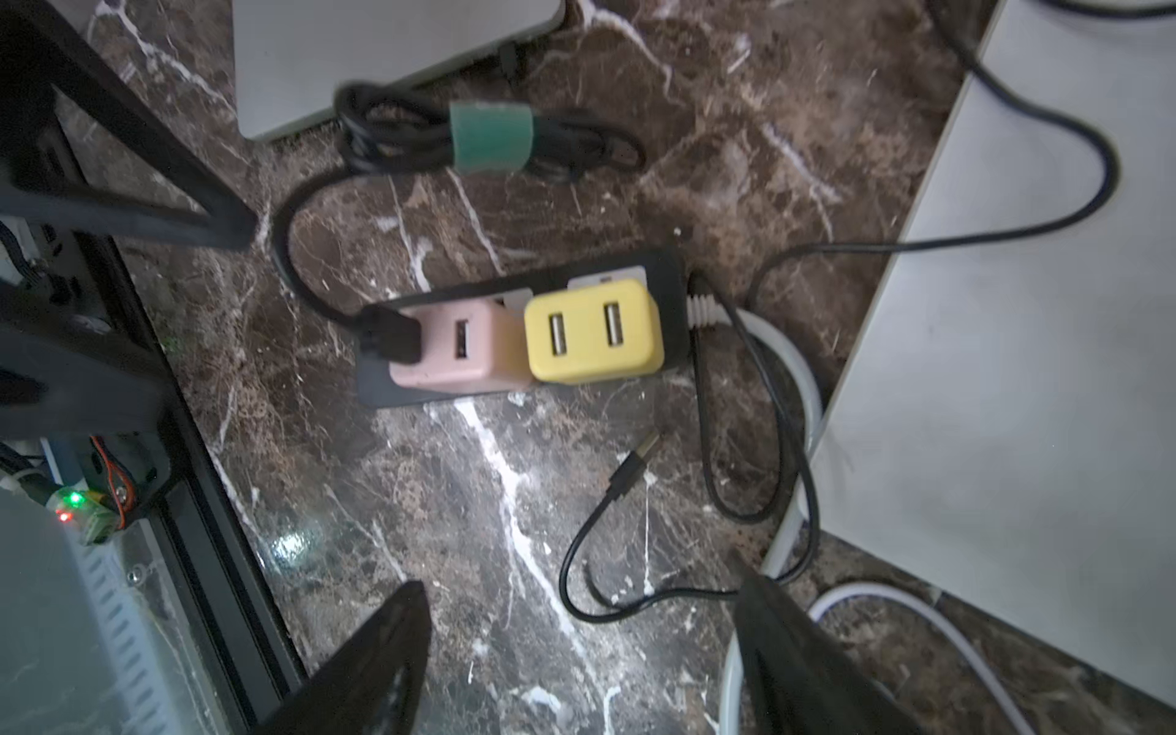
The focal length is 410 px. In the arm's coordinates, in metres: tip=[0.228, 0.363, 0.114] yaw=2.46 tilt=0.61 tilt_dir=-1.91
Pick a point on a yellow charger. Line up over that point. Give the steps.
Yellow charger: pixel (594, 327)
Going straight down, the gripper lands at: (636, 507)
Gap right in the picture ≈ -0.004 m
Gap up in the picture ≈ 0.064 m
Picture right, in the arm's axes = (cos(yaw), sin(yaw)) = (cos(2.46), sin(2.46)) = (-0.777, 0.630)
Picture up, in the arm's axes = (-sin(yaw), cos(yaw)) = (-0.630, -0.777)
Move = gap right * picture right + gap up * picture up = -0.004 * (-0.777, 0.630) + 0.064 * (-0.630, -0.777) = (-0.037, -0.052) m
Target = tip + move = (0.228, 0.363) + (-0.037, -0.052) = (0.191, 0.311) m
Distance to move = sqrt((-0.037)^2 + (-0.052)^2) = 0.064 m
Lined up before moving (within 0.02 m)? 0.064 >= 0.02, so no
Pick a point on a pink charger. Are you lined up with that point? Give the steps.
Pink charger: pixel (471, 335)
Going straight down, the gripper lands at: (636, 507)
Gap right in the picture ≈ -0.045 m
Gap up in the picture ≈ 0.063 m
Picture right, in the arm's axes = (cos(yaw), sin(yaw)) = (cos(2.46), sin(2.46)) = (-0.777, 0.630)
Picture up, in the arm's axes = (-sin(yaw), cos(yaw)) = (-0.630, -0.777)
Move = gap right * picture right + gap up * picture up = -0.045 * (-0.777, 0.630) + 0.063 * (-0.630, -0.777) = (-0.005, -0.077) m
Target = tip + move = (0.228, 0.363) + (-0.005, -0.077) = (0.223, 0.286) m
Distance to move = sqrt((-0.005)^2 + (-0.077)^2) = 0.077 m
Lined up (within 0.02 m)? 0.077 >= 0.02, so no
